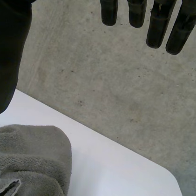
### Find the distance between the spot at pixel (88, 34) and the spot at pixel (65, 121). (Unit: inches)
Straight line: 12.7 in.

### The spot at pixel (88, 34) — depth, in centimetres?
I'd estimate 63.1 cm.

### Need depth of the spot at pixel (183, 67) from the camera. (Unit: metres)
Close to 0.606 m.

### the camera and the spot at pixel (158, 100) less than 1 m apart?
Yep.

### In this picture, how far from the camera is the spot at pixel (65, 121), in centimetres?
Estimated at 67.9 cm.

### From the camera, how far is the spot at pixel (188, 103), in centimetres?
Estimated at 63.2 cm.

